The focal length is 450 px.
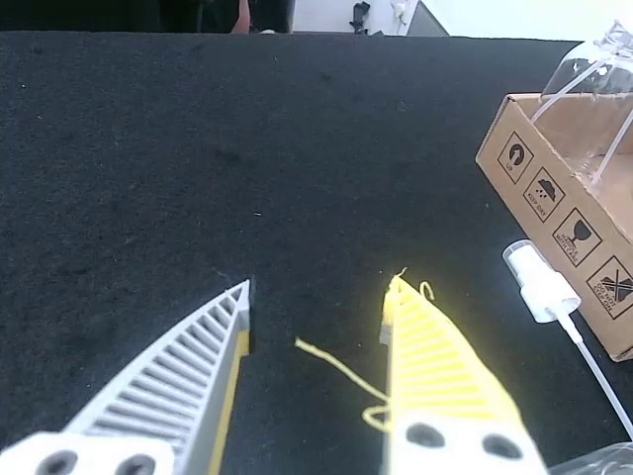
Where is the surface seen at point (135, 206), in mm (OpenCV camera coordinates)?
(-100, -16, 266)

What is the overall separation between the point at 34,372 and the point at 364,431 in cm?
14.6

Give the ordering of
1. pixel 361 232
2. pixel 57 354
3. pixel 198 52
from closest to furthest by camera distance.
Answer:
pixel 57 354
pixel 361 232
pixel 198 52

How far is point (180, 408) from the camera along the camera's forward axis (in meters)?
0.087

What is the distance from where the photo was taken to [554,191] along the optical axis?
26.5cm

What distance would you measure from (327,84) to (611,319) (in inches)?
10.34

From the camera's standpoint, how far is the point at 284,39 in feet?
1.376

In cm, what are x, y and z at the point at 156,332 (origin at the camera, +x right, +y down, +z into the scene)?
(-7.0, 4.7, 21.4)

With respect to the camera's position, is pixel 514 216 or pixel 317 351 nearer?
pixel 317 351

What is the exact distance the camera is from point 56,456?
0.070m

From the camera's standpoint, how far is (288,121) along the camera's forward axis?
33.8cm

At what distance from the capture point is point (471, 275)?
0.260 m

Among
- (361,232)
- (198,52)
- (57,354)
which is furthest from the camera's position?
(198,52)

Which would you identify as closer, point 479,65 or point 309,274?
point 309,274

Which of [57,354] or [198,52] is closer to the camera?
[57,354]

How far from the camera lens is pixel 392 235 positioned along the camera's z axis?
27.4cm

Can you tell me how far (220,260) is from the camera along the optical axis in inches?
9.70

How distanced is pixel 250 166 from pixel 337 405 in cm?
16.4

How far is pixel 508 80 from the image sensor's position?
0.417 meters

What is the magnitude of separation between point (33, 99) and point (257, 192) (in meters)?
0.182

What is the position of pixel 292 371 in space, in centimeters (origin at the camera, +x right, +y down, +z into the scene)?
(-0.6, 6.4, 20.9)

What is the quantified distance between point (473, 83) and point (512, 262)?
0.685 feet

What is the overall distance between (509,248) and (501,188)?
53 millimetres
